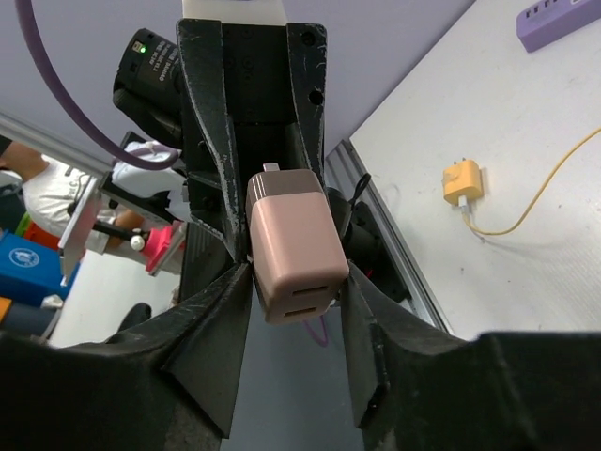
Depth reading at the spot at pixel (212, 35)?
It's about 17.3 cm away.
From where this photo was taken, how far away is the spot at pixel (235, 303)?
The spot at pixel (235, 303) sits about 11.1 cm away.
Need to know the nearer one: the spot at pixel (243, 401) or the spot at pixel (454, 265).
The spot at pixel (454, 265) is closest.
How far from the camera would you say the spot at pixel (445, 83) is?
Estimated at 59.3 cm.
What's the depth of the spot at pixel (269, 225) in this frame?
The spot at pixel (269, 225) sits about 11.9 cm away.
